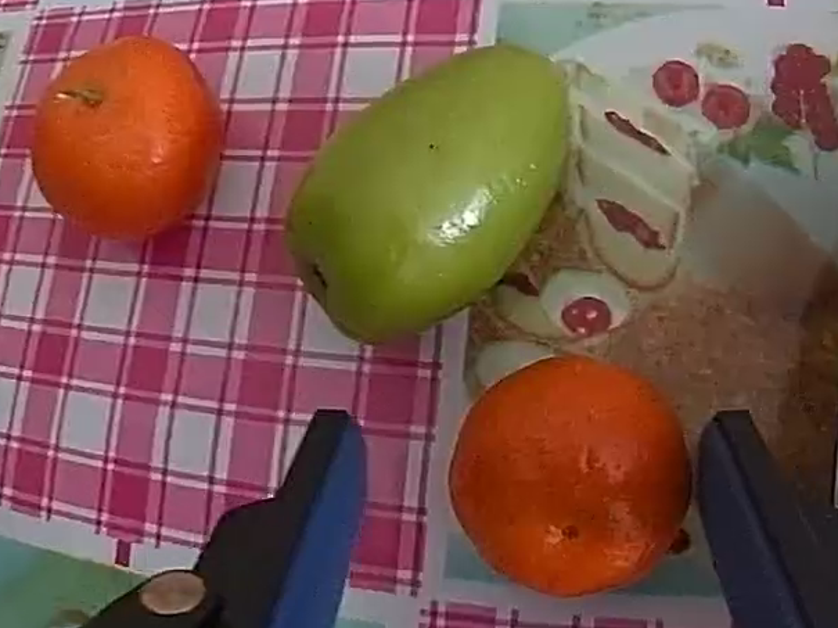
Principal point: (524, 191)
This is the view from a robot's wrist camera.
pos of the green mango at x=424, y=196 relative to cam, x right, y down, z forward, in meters (-0.015, -0.003, 0.129)
